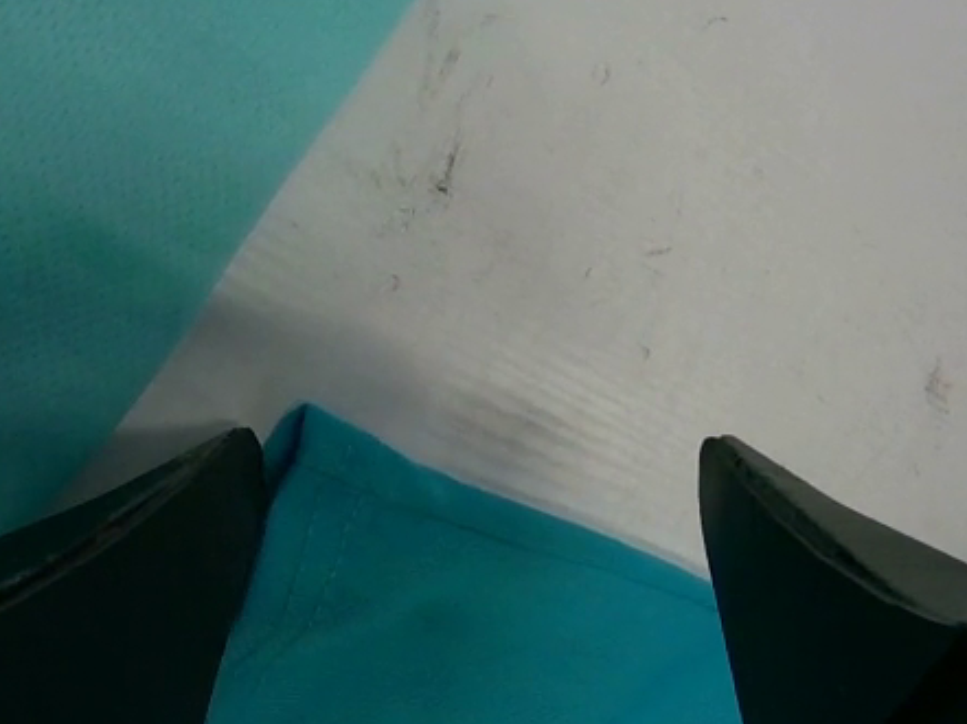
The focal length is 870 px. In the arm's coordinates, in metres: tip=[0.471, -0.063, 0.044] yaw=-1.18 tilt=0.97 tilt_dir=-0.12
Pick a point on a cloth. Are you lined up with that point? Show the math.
Cloth: at (468, 681)
Spot straight below the gripper: (407, 426)
Offset right in the picture ≈ 0.015 m
Offset up in the picture ≈ -0.058 m
Picture right, in the arm's axes = (cos(yaw), sin(yaw)) = (cos(-1.18), sin(-1.18)) = (0.381, -0.925)
Picture up, in the arm's axes = (-sin(yaw), cos(yaw)) = (0.925, 0.381)
Move = offset right · picture right + offset up · picture up = 0.015 · (0.381, -0.925) + (-0.058) · (0.925, 0.381) = (-0.048, -0.036) m
New position = tip + move = (0.471, -0.063) + (-0.048, -0.036) = (0.423, -0.099) m
Distance to move = √((-0.048)² + (-0.036)²) = 0.060 m
Lined up (within 0.02 m)? 0.060 ≥ 0.02, so no
